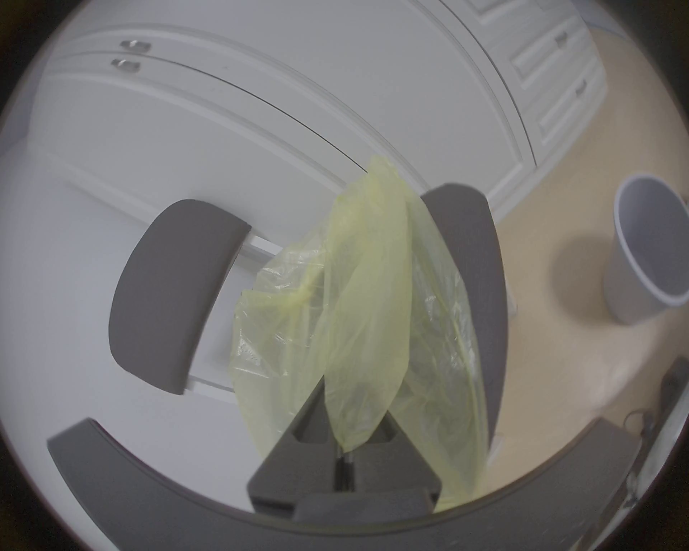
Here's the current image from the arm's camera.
pixel (x=226, y=149) rearward offset from pixel (x=500, y=378)	192 millimetres.
distance camera to pixel (x=219, y=209)	346 millimetres.
depth reading for pixel (x=176, y=265)	275 millimetres.
closest between pixel (x=192, y=282) and pixel (x=293, y=170)	Pixel (x=192, y=282).
camera range to pixel (x=220, y=154)	284 millimetres.
Distance (pixel (x=500, y=378), pixel (x=226, y=149))	493 millimetres.
